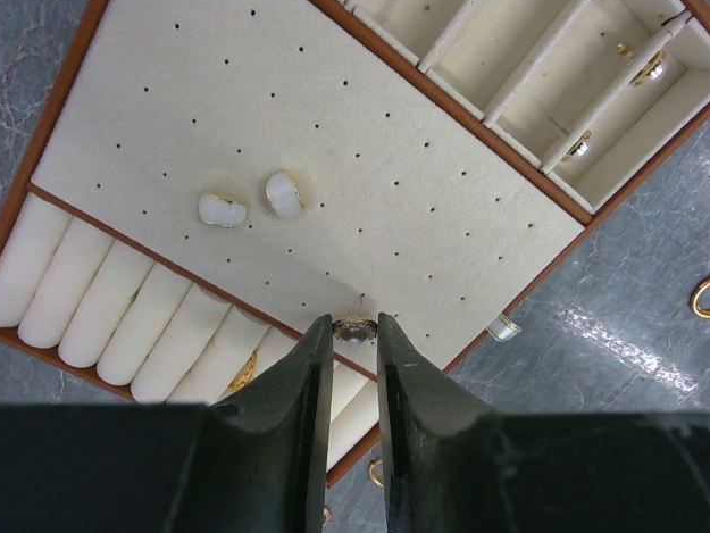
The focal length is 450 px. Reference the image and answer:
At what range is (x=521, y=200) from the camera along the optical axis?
0.458 ft

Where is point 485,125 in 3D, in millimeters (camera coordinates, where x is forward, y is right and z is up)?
(130, 39, 41)

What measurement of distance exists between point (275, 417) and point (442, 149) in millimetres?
95

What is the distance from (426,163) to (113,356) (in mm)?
132

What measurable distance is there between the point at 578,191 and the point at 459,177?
44 mm

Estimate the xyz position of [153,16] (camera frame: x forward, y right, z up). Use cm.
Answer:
(11.7, -5.3, 6.6)

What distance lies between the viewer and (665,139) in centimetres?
13.4

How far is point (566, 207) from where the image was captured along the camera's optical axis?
14.2 cm

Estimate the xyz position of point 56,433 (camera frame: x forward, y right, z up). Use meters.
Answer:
(0.034, -0.023, -0.013)

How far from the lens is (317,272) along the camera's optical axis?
0.493 ft

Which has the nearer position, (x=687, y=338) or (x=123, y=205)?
(x=123, y=205)

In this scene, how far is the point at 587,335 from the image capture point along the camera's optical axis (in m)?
0.193

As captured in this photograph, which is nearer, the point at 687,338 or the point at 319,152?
the point at 319,152

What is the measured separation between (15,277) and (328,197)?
0.361 ft

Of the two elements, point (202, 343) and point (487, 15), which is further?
point (202, 343)

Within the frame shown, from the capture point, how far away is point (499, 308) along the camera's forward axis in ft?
0.512

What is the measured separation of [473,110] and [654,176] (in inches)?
3.27

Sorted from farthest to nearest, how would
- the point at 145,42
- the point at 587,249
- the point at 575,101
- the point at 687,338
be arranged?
the point at 687,338 → the point at 587,249 → the point at 575,101 → the point at 145,42

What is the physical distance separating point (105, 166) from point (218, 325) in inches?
2.49

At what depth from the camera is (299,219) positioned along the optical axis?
5.61 inches

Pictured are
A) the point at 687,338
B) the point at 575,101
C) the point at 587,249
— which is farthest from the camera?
the point at 687,338

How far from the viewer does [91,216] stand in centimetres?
14.1

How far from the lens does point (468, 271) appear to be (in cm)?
15.0
